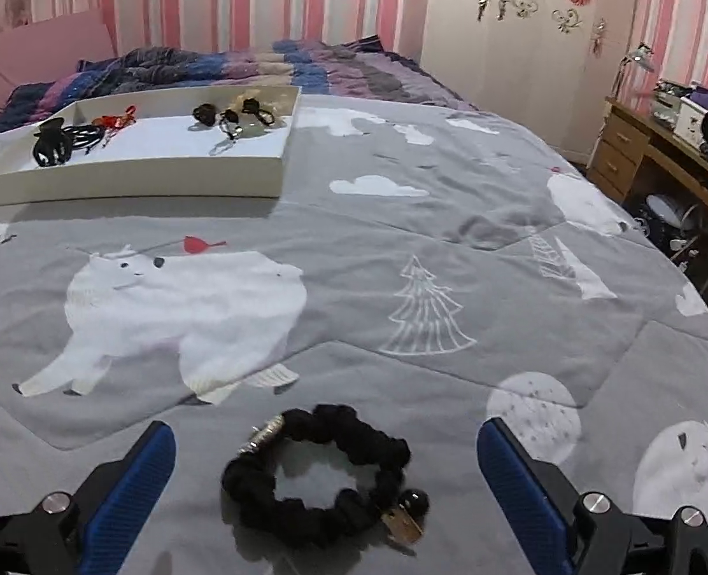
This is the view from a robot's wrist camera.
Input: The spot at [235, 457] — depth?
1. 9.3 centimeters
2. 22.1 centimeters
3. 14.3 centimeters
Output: 3
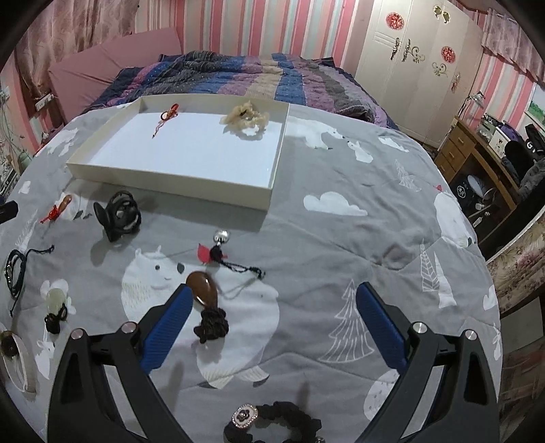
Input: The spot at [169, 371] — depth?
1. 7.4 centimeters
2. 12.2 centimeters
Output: 2
